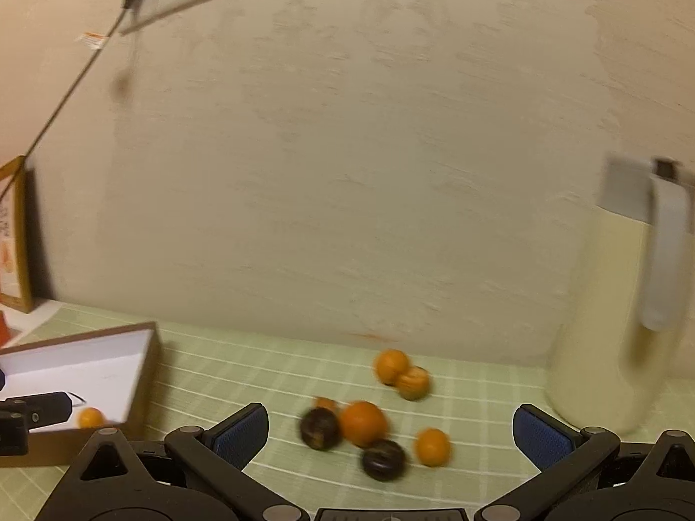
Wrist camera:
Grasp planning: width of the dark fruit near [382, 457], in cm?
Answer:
3.6 cm.
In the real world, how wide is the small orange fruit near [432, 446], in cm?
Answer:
3.0 cm.
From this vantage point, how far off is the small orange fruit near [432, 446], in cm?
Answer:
29.2 cm.
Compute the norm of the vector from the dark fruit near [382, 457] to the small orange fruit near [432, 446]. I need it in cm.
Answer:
4.2 cm.
